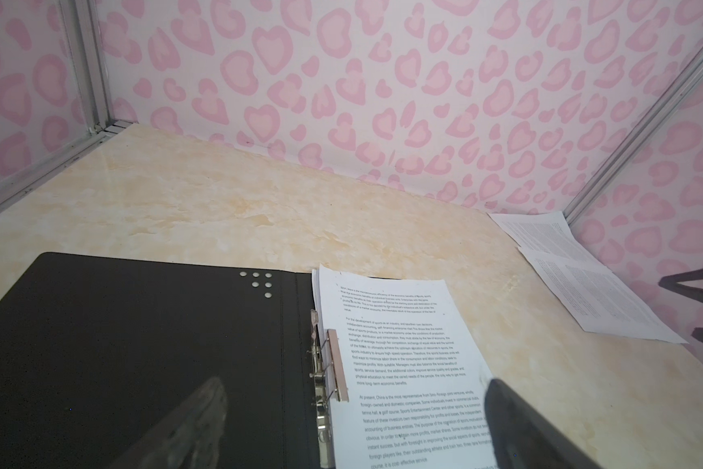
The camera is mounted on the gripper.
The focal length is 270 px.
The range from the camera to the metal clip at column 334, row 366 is 10 in.
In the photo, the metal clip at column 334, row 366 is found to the left of the gripper.
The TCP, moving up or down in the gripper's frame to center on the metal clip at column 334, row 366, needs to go 5 in down.
